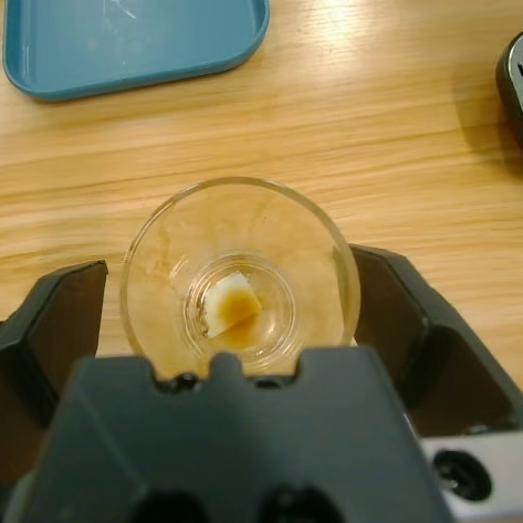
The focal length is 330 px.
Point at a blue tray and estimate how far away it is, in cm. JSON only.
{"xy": [69, 49], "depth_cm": 21.5}
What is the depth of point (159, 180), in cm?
19.4
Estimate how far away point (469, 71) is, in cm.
18.7
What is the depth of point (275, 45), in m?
0.201
